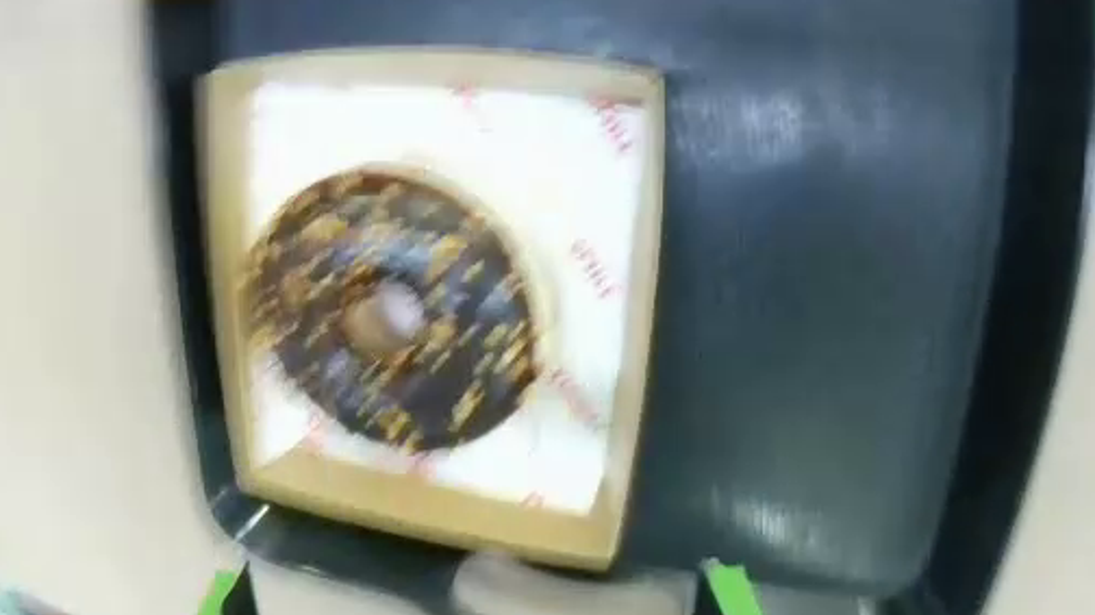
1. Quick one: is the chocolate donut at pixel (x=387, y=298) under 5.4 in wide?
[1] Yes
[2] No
1
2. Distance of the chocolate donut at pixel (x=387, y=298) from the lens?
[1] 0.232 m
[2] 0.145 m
1
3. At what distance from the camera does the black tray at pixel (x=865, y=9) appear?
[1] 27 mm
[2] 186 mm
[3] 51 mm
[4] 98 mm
2
